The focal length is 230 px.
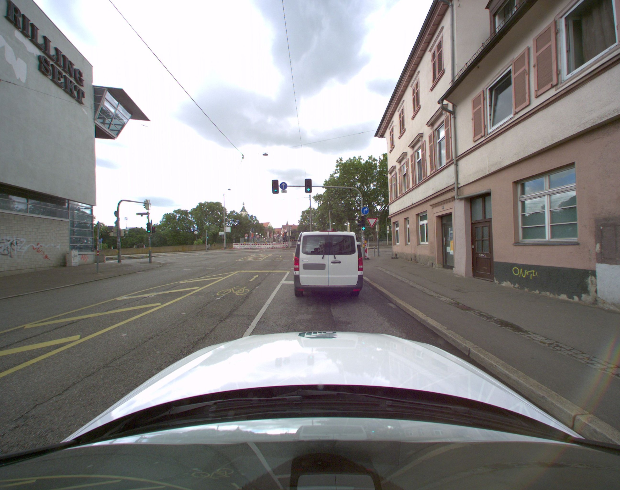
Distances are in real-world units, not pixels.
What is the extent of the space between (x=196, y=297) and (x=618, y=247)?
9.59 meters

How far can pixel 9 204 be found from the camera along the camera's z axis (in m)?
13.5

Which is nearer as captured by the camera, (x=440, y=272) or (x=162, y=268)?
(x=440, y=272)

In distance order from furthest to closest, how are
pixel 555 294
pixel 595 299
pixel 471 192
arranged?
pixel 471 192 → pixel 555 294 → pixel 595 299

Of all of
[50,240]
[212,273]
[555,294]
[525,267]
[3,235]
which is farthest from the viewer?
[50,240]

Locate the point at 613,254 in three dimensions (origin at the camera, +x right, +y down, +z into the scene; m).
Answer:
(5.90, 0.20, 4.57)

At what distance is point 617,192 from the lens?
447 centimetres

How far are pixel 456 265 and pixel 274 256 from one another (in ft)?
51.4

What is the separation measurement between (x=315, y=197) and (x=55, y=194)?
35596mm

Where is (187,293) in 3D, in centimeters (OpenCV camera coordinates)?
(-393, 151, 717)

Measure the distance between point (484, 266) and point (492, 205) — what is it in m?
2.26

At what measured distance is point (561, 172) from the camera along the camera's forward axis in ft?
18.5

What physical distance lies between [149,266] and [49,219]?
6.70m

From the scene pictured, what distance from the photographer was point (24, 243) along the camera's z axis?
44.7ft

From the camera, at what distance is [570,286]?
17.6 ft

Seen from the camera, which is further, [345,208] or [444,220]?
[345,208]

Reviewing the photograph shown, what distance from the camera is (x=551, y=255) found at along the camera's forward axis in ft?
19.0

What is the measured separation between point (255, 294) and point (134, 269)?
12.4m

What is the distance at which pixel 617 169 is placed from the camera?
4466 mm

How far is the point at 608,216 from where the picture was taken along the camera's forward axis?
4.64 metres

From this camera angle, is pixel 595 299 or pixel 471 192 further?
pixel 471 192

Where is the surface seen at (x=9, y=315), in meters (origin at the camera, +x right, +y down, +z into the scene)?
(-6.95, 1.62, 5.29)

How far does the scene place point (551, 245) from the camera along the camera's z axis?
18.9 ft
